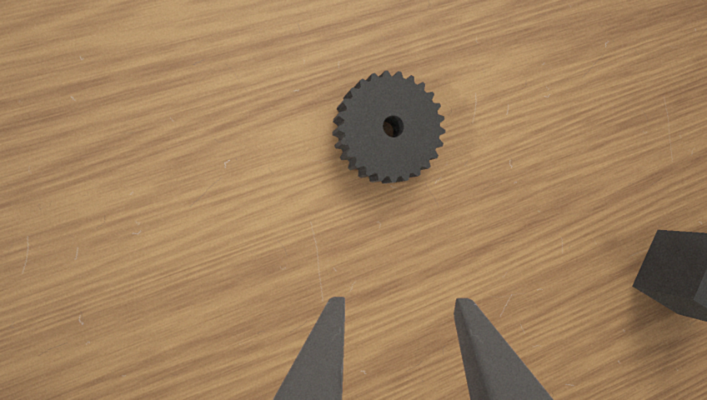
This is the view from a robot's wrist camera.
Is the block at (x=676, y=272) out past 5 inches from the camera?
Yes
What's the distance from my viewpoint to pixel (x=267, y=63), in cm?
Pixel (x=267, y=63) sits about 19.9 centimeters away.
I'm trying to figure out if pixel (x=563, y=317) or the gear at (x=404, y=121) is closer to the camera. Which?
It looks like the gear at (x=404, y=121) is nearer.
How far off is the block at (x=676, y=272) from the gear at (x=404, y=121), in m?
0.155 meters or so.
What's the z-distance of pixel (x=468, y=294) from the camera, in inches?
Looks like 8.7 inches.
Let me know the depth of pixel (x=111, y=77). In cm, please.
It's roughly 18.5 centimeters from the lens.
